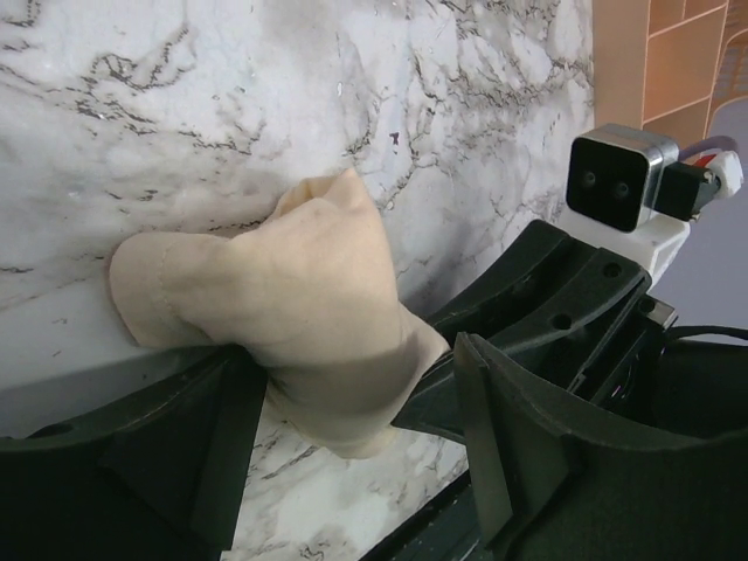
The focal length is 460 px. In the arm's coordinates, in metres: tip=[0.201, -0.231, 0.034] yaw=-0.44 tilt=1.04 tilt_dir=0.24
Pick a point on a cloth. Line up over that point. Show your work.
Cloth: at (299, 291)
Going straight down, the gripper lands at: (292, 323)
Gap right in the image: about -0.028 m
Gap up in the image: about 0.027 m
Image right, in the arm's axes = (cos(yaw), sin(yaw)) = (cos(-0.44), sin(-0.44)) = (0.905, -0.426)
Image up, in the arm's axes = (-sin(yaw), cos(yaw)) = (0.426, 0.905)
Move = gap right * image right + gap up * image up = -0.028 * (0.905, -0.426) + 0.027 * (0.426, 0.905) = (-0.014, 0.036) m
Target = tip + move = (0.201, -0.231) + (-0.014, 0.036) = (0.187, -0.195) m
Distance to move = sqrt((-0.014)^2 + 0.036^2) = 0.039 m
Already lined up (within 0.02 m)? 0.039 >= 0.02, so no
